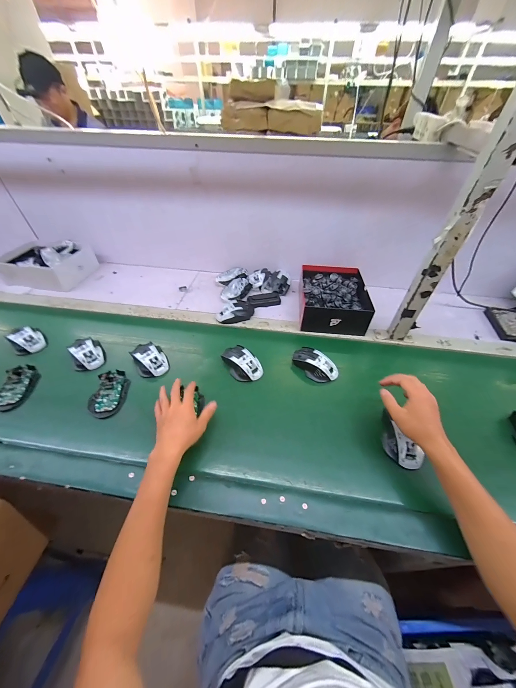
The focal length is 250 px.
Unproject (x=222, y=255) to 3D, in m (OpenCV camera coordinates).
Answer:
(-0.201, -0.499, 1.389)

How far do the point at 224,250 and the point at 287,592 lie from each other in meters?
1.36

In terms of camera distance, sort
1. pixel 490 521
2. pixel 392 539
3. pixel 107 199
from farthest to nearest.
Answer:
pixel 107 199 → pixel 392 539 → pixel 490 521

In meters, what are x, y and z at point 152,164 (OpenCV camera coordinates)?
(-0.471, -0.798, 1.093)

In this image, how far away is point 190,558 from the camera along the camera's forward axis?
2.515ft

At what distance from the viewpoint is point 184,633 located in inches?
31.56

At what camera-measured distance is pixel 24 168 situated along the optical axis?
85.1cm

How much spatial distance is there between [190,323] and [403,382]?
1.831 ft

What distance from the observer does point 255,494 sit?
42.5 centimetres

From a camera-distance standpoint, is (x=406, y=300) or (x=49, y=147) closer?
(x=406, y=300)

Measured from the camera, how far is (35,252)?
864mm

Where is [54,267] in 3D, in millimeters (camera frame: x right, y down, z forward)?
(-660, -249, 798)

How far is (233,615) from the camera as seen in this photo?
43.3cm

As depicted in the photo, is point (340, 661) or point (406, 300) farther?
point (406, 300)

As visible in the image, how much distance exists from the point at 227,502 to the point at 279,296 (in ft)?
2.00

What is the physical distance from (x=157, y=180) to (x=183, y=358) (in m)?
0.98

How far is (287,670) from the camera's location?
0.35 meters

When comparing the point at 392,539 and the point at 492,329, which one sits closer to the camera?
the point at 392,539

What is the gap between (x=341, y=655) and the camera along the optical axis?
36.7 centimetres

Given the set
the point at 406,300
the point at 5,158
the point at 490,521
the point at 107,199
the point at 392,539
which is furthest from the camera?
the point at 107,199

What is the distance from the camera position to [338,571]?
50.2cm

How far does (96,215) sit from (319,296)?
1.04m

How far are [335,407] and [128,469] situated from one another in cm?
45.7
